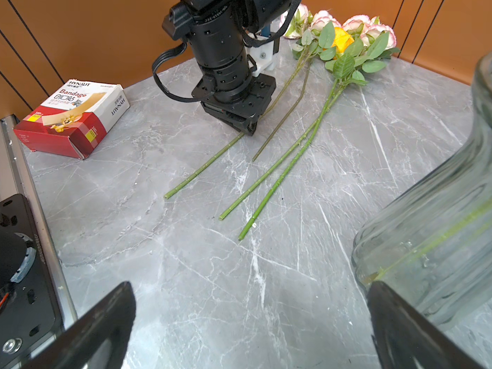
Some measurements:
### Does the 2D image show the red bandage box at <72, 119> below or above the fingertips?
above

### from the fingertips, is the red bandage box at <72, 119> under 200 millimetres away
no

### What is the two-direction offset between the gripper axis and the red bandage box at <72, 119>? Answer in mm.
left by 277 millimetres / down by 29 millimetres

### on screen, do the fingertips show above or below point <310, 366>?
above

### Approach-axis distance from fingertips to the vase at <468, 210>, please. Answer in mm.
roughly 46 millimetres

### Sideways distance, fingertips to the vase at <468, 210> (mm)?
right by 128 millimetres

